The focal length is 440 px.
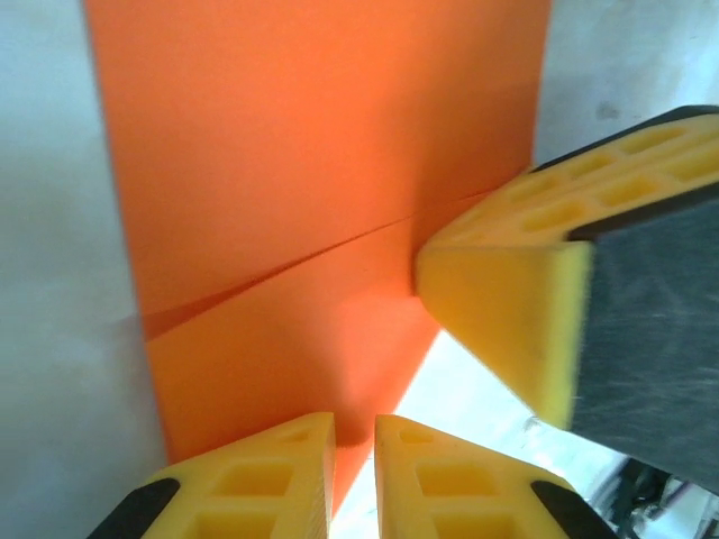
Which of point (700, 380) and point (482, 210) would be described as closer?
point (700, 380)

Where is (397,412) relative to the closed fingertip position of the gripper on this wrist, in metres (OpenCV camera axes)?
(0.010, 0.001, 0.017)

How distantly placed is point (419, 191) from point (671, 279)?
4.9cm

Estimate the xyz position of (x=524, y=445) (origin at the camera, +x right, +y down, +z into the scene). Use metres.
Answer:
(0.065, 0.065, 0.167)

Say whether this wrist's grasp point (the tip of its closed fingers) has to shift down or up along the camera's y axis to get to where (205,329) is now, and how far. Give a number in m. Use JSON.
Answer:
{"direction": "up", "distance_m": 0.025}

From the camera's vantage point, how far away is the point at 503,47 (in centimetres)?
9.5

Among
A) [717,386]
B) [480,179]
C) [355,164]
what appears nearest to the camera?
[717,386]

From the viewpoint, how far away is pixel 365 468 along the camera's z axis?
0.111 metres

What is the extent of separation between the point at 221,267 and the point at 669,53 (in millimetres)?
163

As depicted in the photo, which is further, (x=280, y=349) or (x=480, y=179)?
(x=480, y=179)

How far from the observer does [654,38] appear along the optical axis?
0.447 ft

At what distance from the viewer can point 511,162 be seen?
109 mm

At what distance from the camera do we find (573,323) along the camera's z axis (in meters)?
0.063

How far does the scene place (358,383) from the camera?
0.325ft

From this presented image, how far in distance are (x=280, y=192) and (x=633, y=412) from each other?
6.5 centimetres

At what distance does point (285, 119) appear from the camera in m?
0.070

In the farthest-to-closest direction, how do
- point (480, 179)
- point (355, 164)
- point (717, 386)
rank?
point (480, 179)
point (355, 164)
point (717, 386)

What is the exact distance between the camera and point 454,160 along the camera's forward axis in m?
0.097

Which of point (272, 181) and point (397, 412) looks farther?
point (397, 412)

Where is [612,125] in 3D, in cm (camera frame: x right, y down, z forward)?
(8.1, -4.6, 13.6)

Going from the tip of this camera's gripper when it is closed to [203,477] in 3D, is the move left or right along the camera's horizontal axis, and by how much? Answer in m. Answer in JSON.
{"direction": "left", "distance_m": 0.023}

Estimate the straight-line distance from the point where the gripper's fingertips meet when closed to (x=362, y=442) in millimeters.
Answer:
14

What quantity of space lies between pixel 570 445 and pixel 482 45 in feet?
0.603

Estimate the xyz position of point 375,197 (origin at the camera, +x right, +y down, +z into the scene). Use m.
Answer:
(0.005, -0.015, 0.086)

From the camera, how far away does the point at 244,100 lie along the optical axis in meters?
0.065
